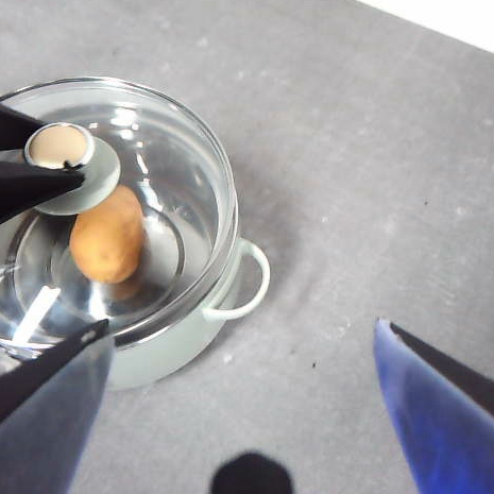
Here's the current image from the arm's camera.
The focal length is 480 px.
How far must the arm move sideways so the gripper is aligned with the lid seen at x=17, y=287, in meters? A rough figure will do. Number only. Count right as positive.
-0.20
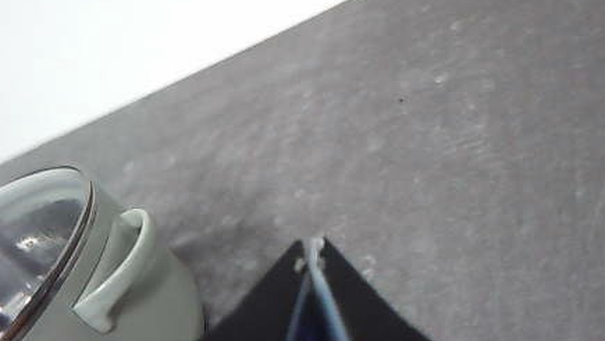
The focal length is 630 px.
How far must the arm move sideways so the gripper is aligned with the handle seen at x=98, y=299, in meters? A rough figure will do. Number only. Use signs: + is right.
-0.11
